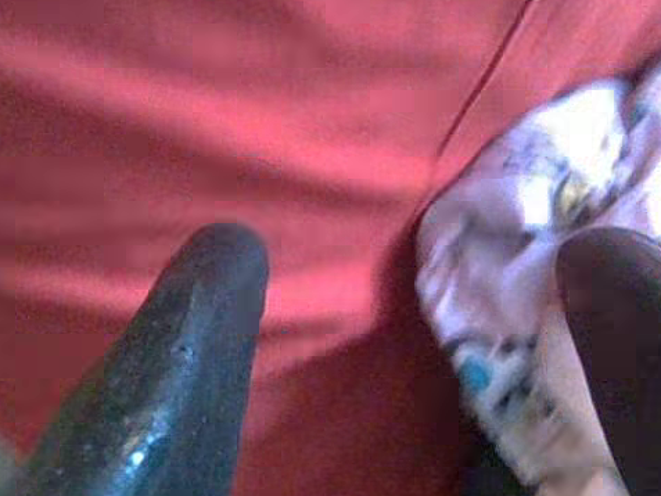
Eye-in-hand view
Do you think point [225, 416] or point [183, 144] is closer to the camera? Answer in a sentence.
Answer:
Between point [225, 416] and point [183, 144], the one more in the foreground is point [225, 416].
Is distance camera to point [166, 309] smaller than 9.5 cm? Write 1 for yes and 0 for no.
Answer:
1
Between point [142, 222] and point [250, 263], which is at greater depth? Answer in a sentence.
Answer:
Seen from the camera, of point [142, 222] and point [250, 263] the further one is point [142, 222].
How far from the camera would you say point [653, 295] is? Use centimetres. Answer in a sentence.
Answer:
From where the picture was taken, point [653, 295] is about 7.2 cm away.
